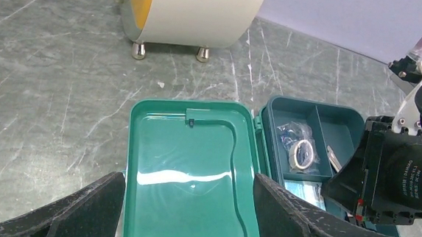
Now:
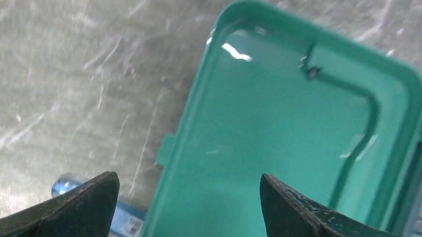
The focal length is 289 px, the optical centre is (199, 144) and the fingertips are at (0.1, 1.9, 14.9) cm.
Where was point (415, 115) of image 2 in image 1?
[250, 121]
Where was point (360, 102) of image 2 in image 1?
[222, 127]
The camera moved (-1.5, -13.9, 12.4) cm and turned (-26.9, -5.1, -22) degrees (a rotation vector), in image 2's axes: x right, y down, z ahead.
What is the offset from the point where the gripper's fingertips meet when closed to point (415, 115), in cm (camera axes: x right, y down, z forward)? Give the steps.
Same point in image 1: (250, 121)
Lens distortion: small
Corrected for the turn = (250, 121) rotated by (26.9, 5.1, 22) degrees = (321, 1)
Shift in y = 1 − 115 = -114 px
Pixels from centre = 1 − 144 = -143 px
Depth = (focal length × move down − pixels from centre × move ahead) / shift = (289 × (-13.9) − (-143) × 12.4) / (-114) = (-4017.1 − (-1773.2)) / (-114) = -2243.9 / (-114) = 19.7 cm
Right of the camera ≈ 15.0 cm
Down from the camera ≈ -2.0 cm
From the fingertips = (right, down, depth) − fingertips = (15.0, -2.0, 19.7) − (0.1, 1.9, 14.9) = (14.9, -3.9, 4.8) cm
Would the fingertips close on that exact spot? no
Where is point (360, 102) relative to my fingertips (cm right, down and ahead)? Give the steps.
Same point in image 1: (222, 127)
Lens distortion: small
Corrected for the turn = (222, 127) rotated by (26.9, 5.1, 22) degrees = (288, -4)
Shift in y = -4 − 102 = -106 px
Pixels from centre = -4 − 144 = -148 px
Depth = (focal length × move down − pixels from centre × move ahead) / shift = (289 × (-13.9) − (-148) × 12.4) / (-106) = (-4017.1 − (-1835.2)) / (-106) = -2181.9 / (-106) = 20.6 cm
Right of the camera = (x − centre x) × depth / focal length = (360 − 199) × 20.6 / 289 = 11.5 cm
Down from the camera = (y − centre y) × depth / focal length = (102 − 144) × 20.6 / 289 = -3.0 cm
From the fingertips = (right, down, depth) − fingertips = (11.5, -3.0, 20.6) − (0.1, 1.9, 14.9) = (11.4, -4.9, 5.7) cm
Would the fingertips close on that exact spot? no
